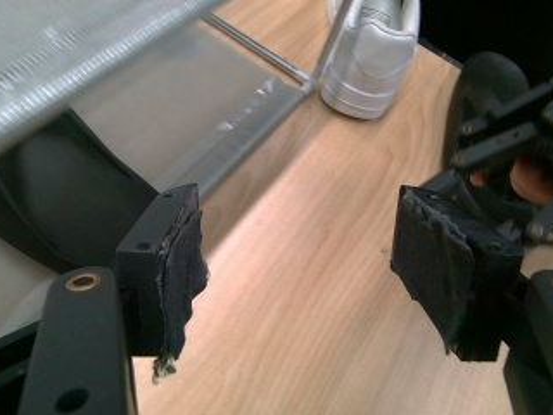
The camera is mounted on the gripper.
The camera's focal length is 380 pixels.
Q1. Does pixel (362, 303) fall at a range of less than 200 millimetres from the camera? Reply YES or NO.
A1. NO.

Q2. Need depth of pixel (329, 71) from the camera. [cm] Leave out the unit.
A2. 40.4

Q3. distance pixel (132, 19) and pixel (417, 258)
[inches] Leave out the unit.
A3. 5.6

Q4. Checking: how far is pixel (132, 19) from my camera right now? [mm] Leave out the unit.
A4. 150

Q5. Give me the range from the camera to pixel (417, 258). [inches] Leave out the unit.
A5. 3.8

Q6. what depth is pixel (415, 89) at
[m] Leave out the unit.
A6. 0.476

